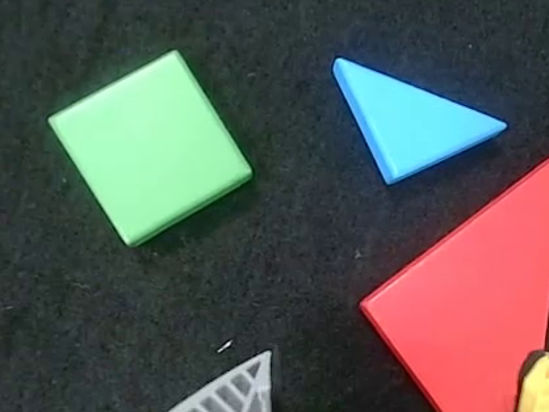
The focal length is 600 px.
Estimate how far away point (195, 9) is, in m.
0.155
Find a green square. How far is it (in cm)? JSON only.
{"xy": [150, 147], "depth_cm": 14.3}
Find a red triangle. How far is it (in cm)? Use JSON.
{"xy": [482, 302], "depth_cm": 15.0}
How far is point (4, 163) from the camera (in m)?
0.148
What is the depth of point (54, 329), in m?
0.147
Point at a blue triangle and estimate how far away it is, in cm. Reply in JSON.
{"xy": [415, 120], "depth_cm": 15.2}
